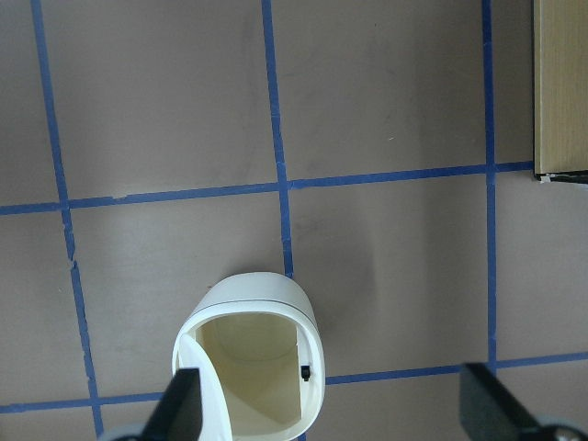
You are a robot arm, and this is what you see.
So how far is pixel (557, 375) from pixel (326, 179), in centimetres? Just about 37.5 cm.
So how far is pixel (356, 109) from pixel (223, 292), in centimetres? Just about 24.0 cm.
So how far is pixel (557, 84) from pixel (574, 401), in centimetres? Just about 38.6 cm.
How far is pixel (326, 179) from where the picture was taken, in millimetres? 476 mm, roughly.
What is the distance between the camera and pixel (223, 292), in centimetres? The depth is 40.4 cm.
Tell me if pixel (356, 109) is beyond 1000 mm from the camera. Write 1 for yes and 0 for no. 0
